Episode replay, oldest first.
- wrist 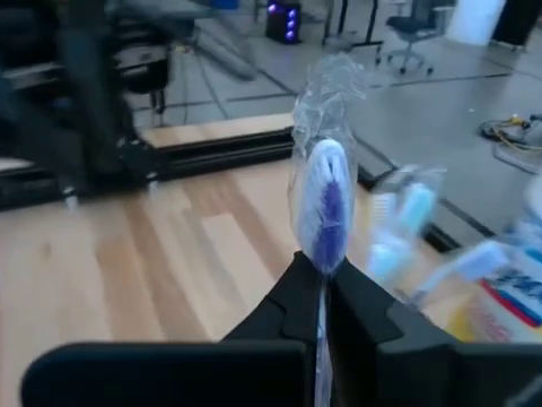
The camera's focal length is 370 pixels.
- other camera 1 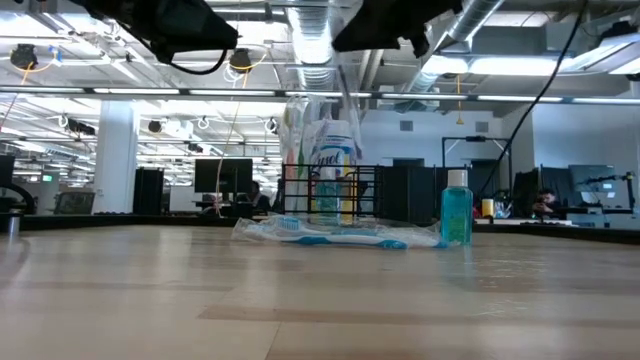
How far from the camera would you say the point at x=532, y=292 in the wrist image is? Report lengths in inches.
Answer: 10.2 in
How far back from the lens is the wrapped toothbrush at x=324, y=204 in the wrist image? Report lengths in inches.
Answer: 3.2 in
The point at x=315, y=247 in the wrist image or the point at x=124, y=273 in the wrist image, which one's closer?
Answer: the point at x=315, y=247 in the wrist image
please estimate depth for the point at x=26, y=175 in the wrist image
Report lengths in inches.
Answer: 20.2 in
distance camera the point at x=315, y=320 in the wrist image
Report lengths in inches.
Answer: 2.6 in
